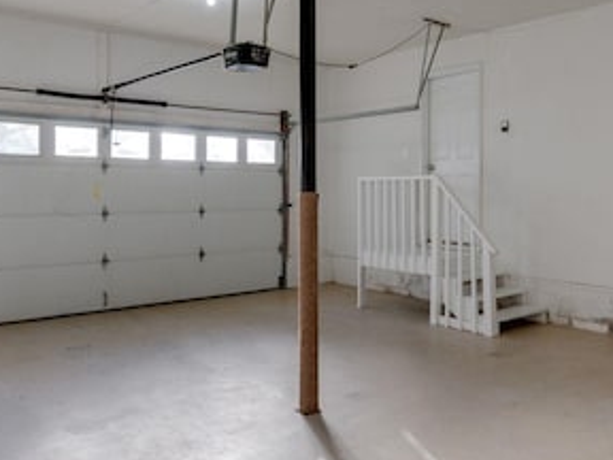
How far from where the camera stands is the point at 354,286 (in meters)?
8.11

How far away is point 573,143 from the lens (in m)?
5.59

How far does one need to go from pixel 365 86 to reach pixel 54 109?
3.87 metres

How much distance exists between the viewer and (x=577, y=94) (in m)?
5.51

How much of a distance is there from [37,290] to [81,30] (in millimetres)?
2765

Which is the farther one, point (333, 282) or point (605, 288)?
point (333, 282)

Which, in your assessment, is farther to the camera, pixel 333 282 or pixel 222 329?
pixel 333 282

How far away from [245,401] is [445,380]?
1388 mm

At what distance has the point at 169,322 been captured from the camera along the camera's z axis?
609cm

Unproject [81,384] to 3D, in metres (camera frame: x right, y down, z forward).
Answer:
(-1.53, 1.04, 4.19)

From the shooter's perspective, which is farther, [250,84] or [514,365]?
[250,84]

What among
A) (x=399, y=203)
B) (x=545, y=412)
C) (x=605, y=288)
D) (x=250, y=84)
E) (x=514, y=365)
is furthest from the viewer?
(x=250, y=84)

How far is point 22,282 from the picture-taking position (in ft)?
20.1

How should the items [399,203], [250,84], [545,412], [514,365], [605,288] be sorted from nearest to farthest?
1. [545,412]
2. [514,365]
3. [605,288]
4. [399,203]
5. [250,84]

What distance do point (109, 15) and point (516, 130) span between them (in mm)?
4303

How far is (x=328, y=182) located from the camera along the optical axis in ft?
27.7

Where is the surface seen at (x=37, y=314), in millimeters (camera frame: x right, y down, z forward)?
(-2746, 839, 6249)

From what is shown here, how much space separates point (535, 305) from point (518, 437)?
117 inches

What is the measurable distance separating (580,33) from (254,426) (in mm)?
4618

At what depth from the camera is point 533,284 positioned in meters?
6.00

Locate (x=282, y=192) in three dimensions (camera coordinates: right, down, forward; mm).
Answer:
(-315, -523, 7967)

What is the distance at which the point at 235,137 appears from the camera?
24.8ft

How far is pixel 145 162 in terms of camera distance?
686 centimetres
